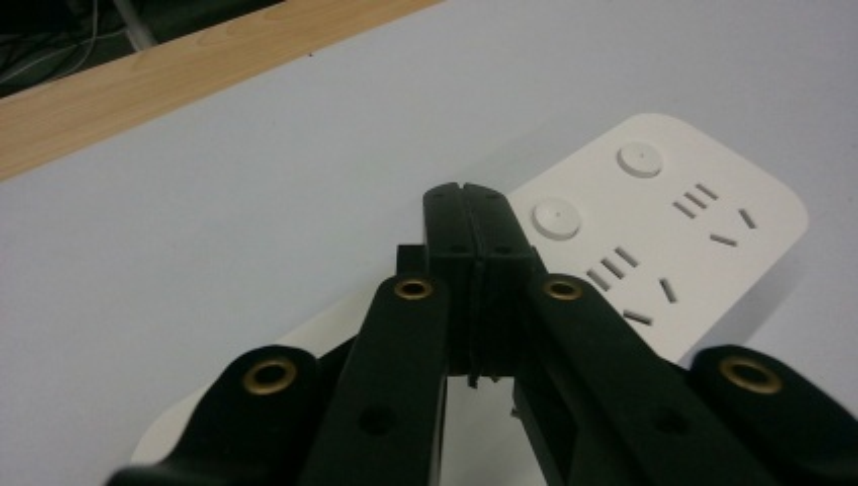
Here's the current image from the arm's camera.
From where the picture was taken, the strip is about 0.136 m away.
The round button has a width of 0.015 m.
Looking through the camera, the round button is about 0.137 m away.
